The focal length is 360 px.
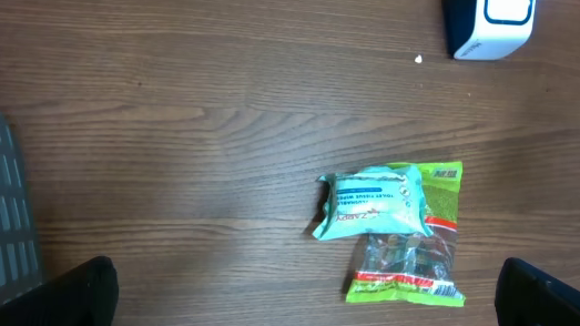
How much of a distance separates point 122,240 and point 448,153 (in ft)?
1.321

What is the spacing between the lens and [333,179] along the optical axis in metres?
0.410

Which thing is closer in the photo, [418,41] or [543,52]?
[418,41]

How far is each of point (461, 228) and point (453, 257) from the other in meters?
0.054

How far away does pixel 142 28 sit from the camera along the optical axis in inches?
15.98

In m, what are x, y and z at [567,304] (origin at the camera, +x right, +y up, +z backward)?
(0.053, -0.027, -0.067)

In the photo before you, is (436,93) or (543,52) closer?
(436,93)

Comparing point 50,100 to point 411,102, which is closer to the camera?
point 50,100

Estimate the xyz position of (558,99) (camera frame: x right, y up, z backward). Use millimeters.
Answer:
(401, 95, -516)

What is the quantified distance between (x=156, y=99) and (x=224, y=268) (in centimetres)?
20.0

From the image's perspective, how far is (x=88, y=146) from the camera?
38.1 cm

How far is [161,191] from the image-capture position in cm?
39.1

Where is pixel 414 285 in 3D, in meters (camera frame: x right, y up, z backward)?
(0.141, -0.138, -0.406)

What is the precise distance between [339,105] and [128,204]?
26.5 cm

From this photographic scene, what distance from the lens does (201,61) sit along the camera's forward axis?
41.5cm

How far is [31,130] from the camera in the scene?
372 mm

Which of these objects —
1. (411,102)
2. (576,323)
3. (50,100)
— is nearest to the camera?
(576,323)

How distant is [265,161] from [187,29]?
0.178 meters

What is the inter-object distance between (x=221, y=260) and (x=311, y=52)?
0.875ft

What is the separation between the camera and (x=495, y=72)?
0.498 metres

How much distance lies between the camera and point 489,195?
0.473 m

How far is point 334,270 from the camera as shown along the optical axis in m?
0.419

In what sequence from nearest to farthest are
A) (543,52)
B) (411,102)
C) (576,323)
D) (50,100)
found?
(576,323)
(50,100)
(411,102)
(543,52)
